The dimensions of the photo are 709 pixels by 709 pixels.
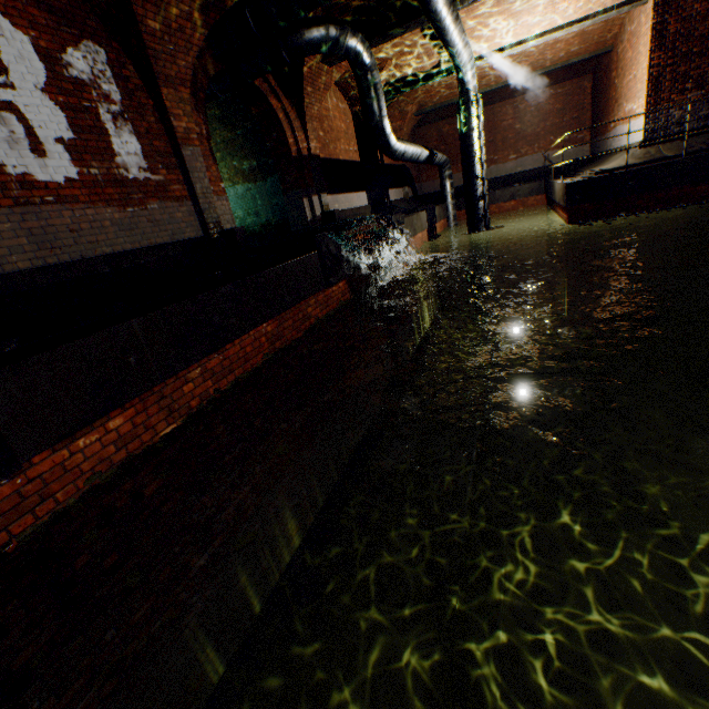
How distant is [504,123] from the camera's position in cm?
2030

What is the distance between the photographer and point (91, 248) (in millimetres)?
5207

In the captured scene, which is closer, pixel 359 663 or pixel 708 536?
pixel 359 663

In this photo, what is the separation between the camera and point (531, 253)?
20516 mm

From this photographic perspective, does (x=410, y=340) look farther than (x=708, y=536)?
Yes

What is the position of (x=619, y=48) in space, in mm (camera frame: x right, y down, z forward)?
(9835, -11354, 13141)

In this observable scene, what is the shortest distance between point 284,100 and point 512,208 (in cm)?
1508

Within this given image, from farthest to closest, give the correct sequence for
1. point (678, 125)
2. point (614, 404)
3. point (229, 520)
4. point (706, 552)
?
point (678, 125)
point (614, 404)
point (706, 552)
point (229, 520)

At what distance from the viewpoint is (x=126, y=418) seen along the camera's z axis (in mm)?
3375

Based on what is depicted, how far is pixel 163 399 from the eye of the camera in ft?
12.2

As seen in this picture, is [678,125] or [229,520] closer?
[229,520]

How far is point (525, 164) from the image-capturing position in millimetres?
20719

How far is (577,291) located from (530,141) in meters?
13.5

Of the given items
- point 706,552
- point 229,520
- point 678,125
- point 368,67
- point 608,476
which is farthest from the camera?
point 678,125

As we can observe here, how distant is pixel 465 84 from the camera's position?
12.2 meters

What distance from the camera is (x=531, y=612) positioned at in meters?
5.17

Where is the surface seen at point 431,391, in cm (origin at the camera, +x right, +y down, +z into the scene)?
(228, 110, 1048)

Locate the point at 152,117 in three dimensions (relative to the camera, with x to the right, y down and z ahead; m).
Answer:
(-3.51, -4.11, 6.16)

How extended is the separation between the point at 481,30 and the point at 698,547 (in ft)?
45.4

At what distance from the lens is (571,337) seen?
11664 mm

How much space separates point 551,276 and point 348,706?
706 inches

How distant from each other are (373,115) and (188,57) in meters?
4.42

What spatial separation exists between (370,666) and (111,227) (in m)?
7.28
